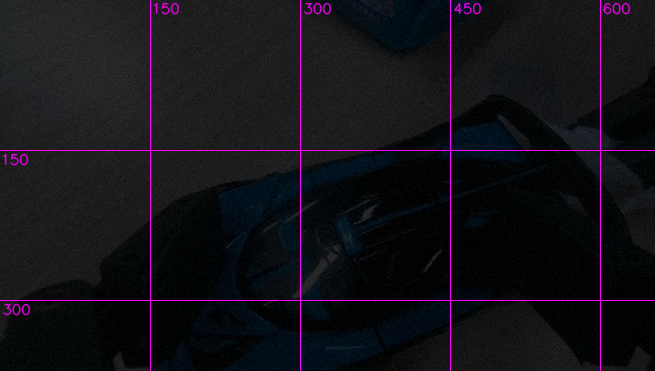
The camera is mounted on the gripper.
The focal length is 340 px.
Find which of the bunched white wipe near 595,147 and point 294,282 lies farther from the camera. Given the bunched white wipe near 595,147 and point 294,282, the farther one from the lens is the bunched white wipe near 595,147.
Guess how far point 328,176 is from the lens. Judging by eye, point 328,176 is 0.116 meters from the camera.
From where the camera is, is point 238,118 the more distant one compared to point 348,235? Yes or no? Yes.
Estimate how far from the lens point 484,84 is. The distance between the lens and point 484,84 is 0.183 meters.
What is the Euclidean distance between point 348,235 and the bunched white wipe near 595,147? The straight-line distance between point 348,235 and the bunched white wipe near 595,147 is 0.098 meters.
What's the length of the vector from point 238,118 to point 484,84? Measured point to point, point 238,118 and point 484,84 are 0.133 meters apart.
